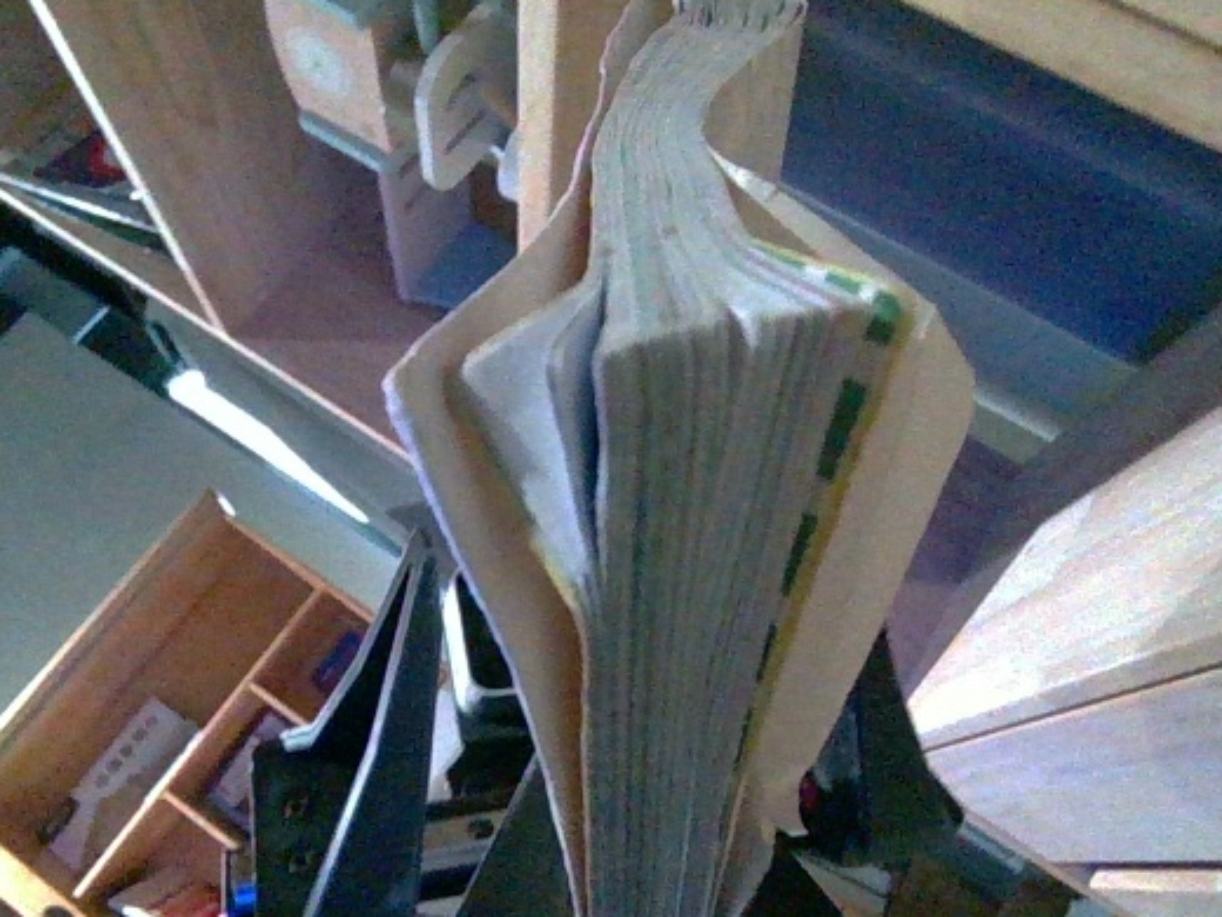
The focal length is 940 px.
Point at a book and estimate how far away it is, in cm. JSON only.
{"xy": [685, 431], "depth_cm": 6.1}
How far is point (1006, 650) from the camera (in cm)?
57.3
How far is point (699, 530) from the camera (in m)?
0.064
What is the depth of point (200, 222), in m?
0.709
